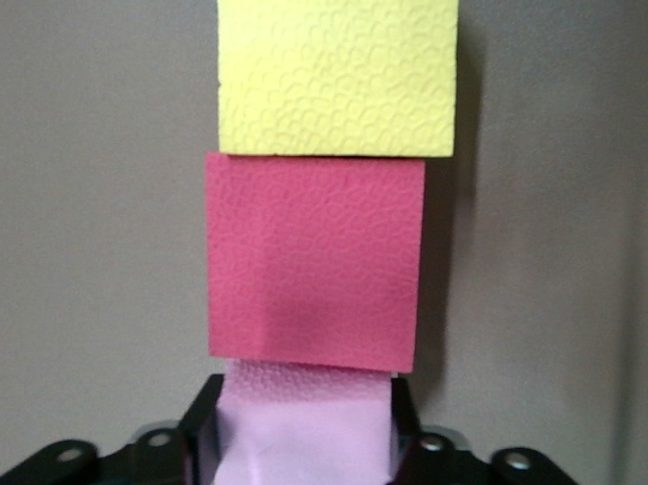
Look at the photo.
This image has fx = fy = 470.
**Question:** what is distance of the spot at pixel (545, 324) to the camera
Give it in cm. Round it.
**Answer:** 18 centimeters

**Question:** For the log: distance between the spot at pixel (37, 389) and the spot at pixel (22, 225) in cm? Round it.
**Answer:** 8 centimeters

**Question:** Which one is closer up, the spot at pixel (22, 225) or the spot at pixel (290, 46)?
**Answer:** the spot at pixel (290, 46)

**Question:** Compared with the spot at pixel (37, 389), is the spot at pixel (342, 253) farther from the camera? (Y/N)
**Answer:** N

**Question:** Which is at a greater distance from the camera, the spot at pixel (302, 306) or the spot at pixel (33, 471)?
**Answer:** the spot at pixel (302, 306)

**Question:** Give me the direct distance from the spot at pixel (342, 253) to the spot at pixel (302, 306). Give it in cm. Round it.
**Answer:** 2 centimeters

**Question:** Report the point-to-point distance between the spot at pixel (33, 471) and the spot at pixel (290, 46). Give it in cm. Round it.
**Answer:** 11 centimeters

